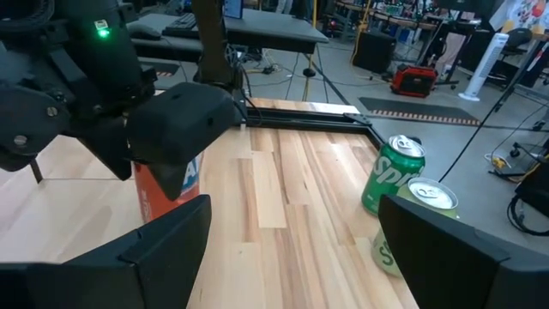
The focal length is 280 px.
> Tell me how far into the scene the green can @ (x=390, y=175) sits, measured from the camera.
Approximately 40.3 cm.
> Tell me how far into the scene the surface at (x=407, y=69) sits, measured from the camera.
Approximately 351.4 cm.
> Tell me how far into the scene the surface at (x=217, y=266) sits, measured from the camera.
Approximately 33.9 cm.
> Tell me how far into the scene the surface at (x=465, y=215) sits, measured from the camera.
Approximately 178.6 cm.
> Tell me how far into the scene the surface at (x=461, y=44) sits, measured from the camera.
Approximately 383.5 cm.
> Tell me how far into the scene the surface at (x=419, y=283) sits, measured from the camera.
Approximately 8.3 cm.
